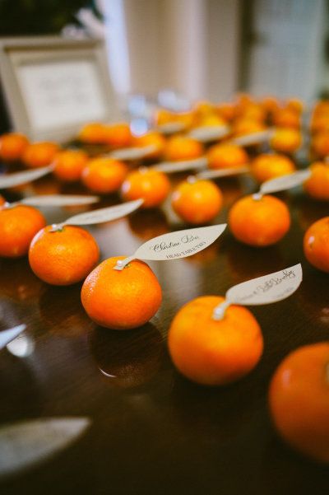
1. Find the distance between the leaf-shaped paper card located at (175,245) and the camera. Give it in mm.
Roughly 356 mm from the viewpoint.
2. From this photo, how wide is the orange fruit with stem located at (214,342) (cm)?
My estimate is 5.7 cm.
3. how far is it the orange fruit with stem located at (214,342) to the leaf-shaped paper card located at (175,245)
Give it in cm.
It's about 10.0 cm.
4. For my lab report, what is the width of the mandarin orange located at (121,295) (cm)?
Around 5.5 cm across.
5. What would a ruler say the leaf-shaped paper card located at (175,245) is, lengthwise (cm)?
About 8.7 cm, I think.
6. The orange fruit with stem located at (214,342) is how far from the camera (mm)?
Somewhere near 276 mm.
